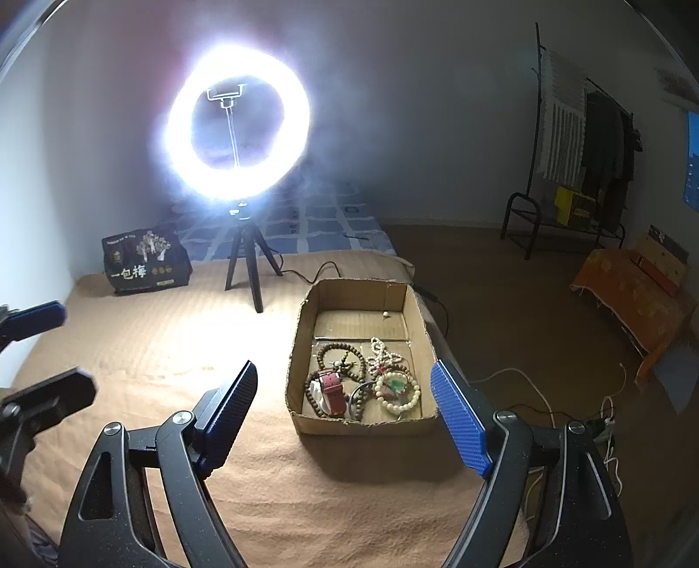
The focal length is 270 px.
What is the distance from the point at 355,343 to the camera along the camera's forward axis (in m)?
0.422

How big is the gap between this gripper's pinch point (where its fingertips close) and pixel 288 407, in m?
0.169

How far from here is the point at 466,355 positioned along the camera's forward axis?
2.712 ft

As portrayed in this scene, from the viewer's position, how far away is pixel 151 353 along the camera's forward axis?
0.383 m

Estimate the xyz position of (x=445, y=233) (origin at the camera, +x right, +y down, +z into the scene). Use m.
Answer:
(0.693, -0.392, 1.720)

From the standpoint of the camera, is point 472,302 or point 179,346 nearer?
point 179,346

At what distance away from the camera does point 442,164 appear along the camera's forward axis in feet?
5.150

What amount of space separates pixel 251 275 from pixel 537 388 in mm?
900

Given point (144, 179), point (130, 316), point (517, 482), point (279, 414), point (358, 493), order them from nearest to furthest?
point (517, 482), point (358, 493), point (279, 414), point (130, 316), point (144, 179)

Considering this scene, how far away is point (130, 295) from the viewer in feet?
1.727

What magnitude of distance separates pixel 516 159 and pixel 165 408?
7.443ft

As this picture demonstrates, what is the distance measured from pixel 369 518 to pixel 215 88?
0.629m

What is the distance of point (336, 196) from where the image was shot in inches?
49.87

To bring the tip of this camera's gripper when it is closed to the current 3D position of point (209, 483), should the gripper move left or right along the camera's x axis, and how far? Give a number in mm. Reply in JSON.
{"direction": "left", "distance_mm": 156}

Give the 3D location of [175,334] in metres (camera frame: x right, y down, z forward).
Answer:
(-0.316, 0.082, 0.431)

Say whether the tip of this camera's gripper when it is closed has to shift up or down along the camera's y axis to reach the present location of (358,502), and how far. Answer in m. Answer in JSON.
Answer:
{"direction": "down", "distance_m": 0.189}

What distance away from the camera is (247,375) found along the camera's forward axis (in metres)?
0.105

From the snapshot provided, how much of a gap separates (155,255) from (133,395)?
347mm

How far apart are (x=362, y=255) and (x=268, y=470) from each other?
547mm

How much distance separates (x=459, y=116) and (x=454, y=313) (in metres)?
1.314

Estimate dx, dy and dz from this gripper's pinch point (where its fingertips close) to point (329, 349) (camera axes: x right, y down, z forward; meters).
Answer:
(-0.024, 0.054, 0.281)

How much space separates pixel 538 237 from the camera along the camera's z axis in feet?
5.622

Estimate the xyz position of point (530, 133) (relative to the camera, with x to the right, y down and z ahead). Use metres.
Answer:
(1.394, -1.170, 1.391)

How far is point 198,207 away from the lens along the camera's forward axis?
3.641 feet

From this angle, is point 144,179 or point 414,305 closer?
point 414,305

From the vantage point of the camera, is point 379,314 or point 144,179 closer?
point 379,314

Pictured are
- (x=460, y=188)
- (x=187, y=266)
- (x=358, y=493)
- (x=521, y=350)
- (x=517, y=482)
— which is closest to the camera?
(x=517, y=482)
